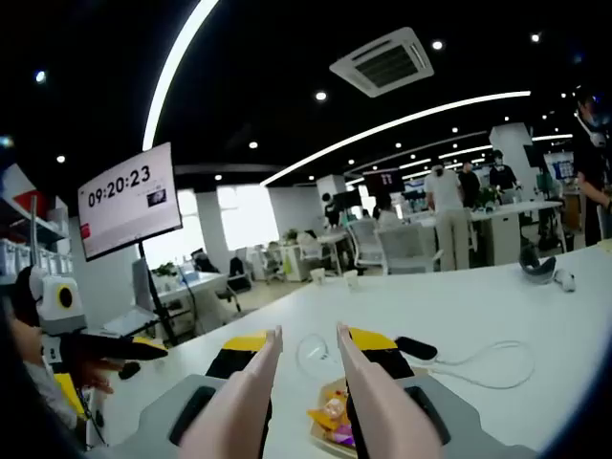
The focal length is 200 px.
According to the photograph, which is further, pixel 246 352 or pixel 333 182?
pixel 333 182

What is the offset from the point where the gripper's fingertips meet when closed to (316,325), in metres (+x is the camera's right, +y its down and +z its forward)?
(0.012, 0.231, 0.481)

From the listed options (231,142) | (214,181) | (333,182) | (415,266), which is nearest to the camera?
(415,266)

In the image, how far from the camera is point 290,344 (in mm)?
520

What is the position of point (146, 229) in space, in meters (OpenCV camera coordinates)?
(-0.630, -0.026, 0.598)

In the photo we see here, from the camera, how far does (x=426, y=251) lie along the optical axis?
1437 mm

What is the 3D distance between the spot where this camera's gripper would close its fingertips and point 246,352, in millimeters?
65

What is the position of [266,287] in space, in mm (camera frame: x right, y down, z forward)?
(-916, 1070, 4124)

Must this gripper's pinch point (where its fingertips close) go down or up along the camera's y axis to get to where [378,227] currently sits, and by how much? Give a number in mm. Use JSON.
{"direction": "up", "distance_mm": 153}

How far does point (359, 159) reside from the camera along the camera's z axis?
222.00 inches

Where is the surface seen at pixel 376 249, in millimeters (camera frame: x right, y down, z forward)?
(725, 136, 2129)

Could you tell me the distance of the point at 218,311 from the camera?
6.624ft

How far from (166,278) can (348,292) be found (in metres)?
2.114

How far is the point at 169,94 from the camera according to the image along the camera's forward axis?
60.62 inches

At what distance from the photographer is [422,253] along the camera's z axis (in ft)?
4.818

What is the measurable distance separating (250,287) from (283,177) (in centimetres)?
413.8

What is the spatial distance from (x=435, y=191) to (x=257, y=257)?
3.991 metres

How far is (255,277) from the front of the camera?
15.893 feet

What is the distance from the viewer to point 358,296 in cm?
76.6

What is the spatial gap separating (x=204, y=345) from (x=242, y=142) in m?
3.758

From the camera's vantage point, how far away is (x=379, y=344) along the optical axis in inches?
3.16

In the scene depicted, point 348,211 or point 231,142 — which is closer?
point 231,142

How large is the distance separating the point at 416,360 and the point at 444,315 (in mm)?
199

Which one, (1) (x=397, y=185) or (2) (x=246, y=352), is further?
(1) (x=397, y=185)

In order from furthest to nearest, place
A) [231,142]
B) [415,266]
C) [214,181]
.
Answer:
[214,181] → [231,142] → [415,266]

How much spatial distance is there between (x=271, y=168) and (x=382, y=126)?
289.1cm

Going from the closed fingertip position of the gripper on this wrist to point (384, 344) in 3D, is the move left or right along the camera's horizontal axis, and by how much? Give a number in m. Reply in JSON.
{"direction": "right", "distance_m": 0.023}
